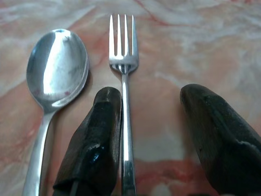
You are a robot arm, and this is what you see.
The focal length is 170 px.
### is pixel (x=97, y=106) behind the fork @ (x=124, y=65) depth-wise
No

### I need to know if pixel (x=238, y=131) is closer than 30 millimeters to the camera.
No

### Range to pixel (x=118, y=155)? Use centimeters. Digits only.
7.9

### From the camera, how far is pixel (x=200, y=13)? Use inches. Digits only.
7.1

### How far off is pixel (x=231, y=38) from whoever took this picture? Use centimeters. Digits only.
15.6

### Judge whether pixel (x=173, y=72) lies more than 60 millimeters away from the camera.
Yes

